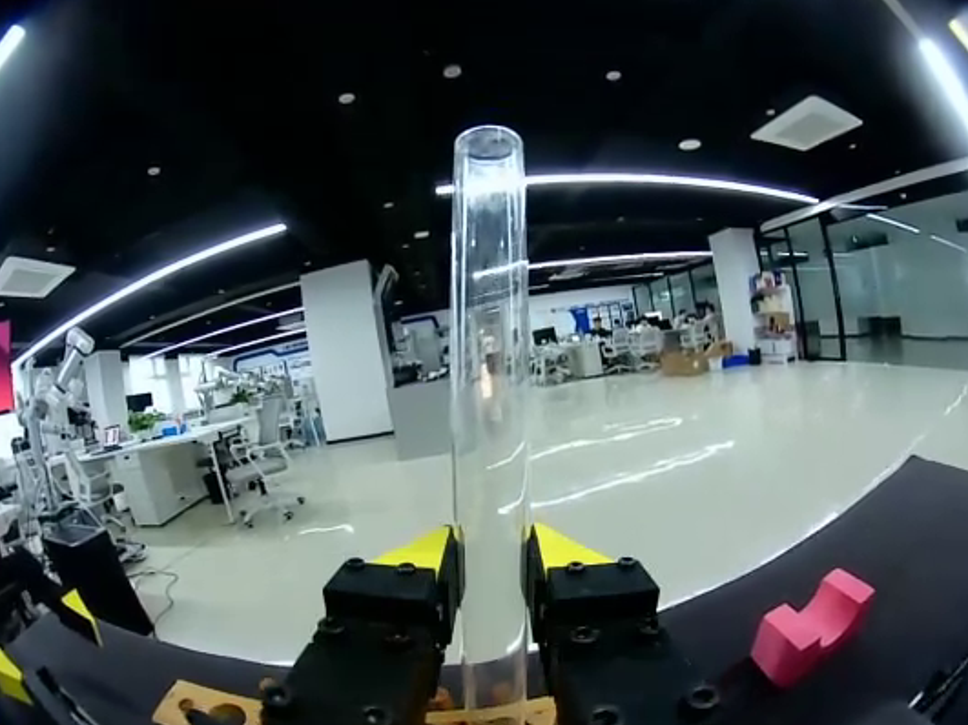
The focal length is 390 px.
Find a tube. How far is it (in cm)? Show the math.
Location: (487, 328)
Edges: (453, 442), (526, 441)
Span in the image = √((526 − 453)² + (442 − 441)²) = 73 px
Real span ≈ 1.9 cm
Depth = focal length × real span ÷ span in the image = 390 × 1.9 ÷ 73 = 10.2 cm
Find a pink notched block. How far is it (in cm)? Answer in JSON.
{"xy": [779, 653], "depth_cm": 13.7}
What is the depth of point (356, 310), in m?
4.607
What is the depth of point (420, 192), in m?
3.401
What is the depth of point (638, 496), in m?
2.157
